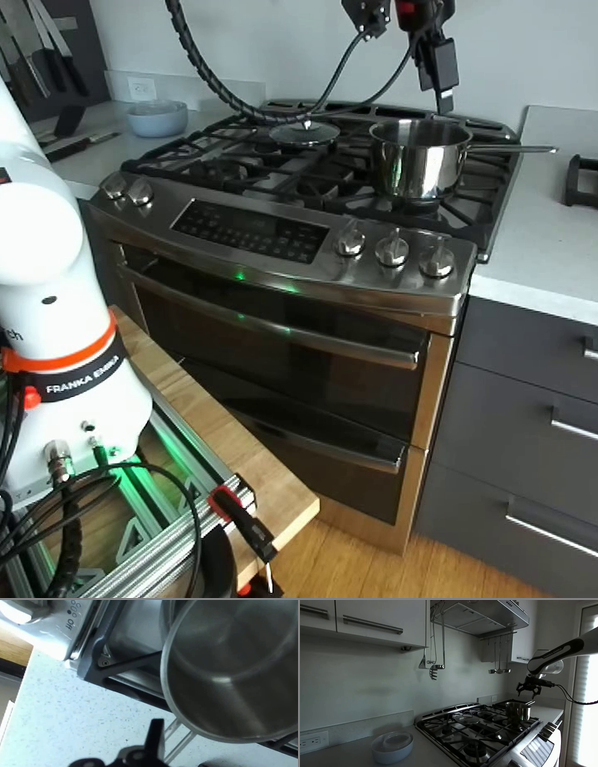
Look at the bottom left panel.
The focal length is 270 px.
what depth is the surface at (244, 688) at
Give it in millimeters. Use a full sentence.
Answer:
The surface at (244, 688) lies at roughly 305 mm from the camera.
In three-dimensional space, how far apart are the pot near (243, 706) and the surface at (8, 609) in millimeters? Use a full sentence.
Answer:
The direct distance between the pot near (243, 706) and the surface at (8, 609) works out to 249 mm.
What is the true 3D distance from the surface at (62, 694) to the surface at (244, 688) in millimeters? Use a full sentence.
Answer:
The 3D distance between the surface at (62, 694) and the surface at (244, 688) comes to 241 mm.
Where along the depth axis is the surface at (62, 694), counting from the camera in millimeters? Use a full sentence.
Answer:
In this image, the depth of the surface at (62, 694) is roughly 388 mm.
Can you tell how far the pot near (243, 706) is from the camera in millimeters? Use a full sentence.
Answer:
The pot near (243, 706) lies at roughly 293 mm from the camera.
